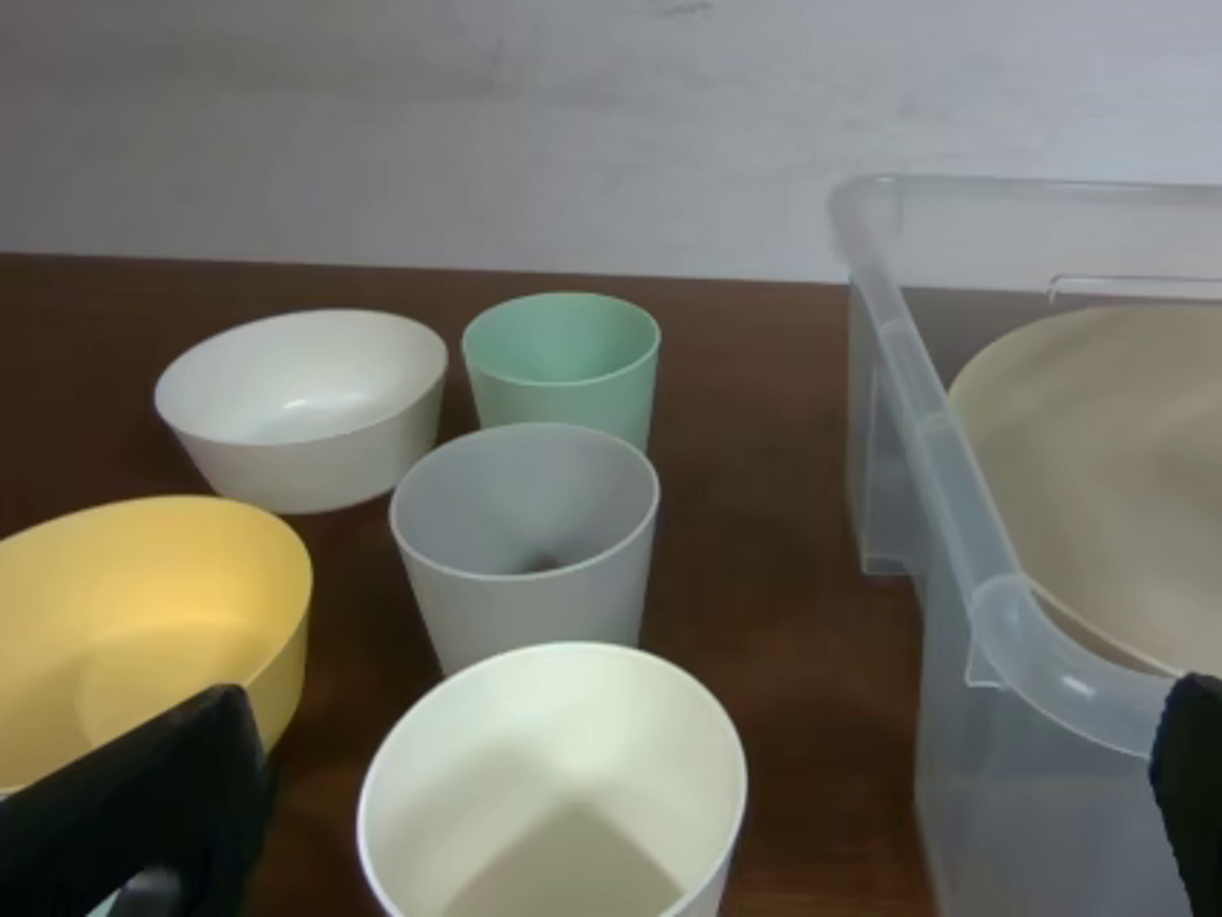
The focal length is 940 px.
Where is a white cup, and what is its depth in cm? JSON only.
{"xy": [556, 774], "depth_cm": 23.2}
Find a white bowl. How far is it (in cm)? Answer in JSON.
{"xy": [300, 398], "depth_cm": 45.1}
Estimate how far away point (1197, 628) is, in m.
0.313
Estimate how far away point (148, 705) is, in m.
0.302
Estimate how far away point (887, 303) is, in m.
0.270
